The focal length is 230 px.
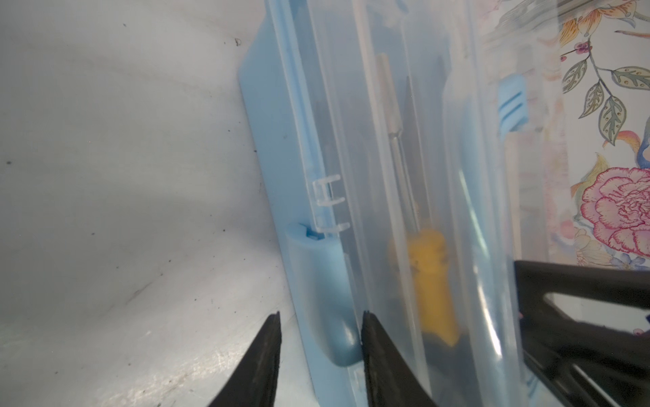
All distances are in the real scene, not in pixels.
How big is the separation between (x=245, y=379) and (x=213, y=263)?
0.086 metres

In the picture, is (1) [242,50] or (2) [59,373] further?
(1) [242,50]

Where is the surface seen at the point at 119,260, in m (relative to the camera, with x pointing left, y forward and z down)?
(0.099, 0.111, 0.029)

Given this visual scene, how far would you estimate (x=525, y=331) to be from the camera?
0.074 meters

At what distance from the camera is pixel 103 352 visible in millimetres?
107

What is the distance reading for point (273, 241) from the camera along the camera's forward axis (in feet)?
0.520

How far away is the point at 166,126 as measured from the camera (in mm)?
123

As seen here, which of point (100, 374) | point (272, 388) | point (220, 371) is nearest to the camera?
point (272, 388)

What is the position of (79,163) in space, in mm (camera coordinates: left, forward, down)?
(110, 103, -15)

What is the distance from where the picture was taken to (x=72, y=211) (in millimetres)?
102

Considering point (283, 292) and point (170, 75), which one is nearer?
point (170, 75)

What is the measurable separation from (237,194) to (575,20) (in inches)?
31.56

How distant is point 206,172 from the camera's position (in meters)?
0.134

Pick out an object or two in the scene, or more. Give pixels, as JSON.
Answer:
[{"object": "blue lug", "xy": [317, 275]}, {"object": "yellow-handled screwdriver", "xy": [429, 275]}, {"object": "clear lid", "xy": [351, 105]}]

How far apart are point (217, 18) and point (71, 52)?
0.074 m

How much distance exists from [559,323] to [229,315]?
15.1 centimetres

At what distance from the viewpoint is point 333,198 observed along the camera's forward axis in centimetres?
9.3

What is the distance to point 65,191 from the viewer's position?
10.1 cm
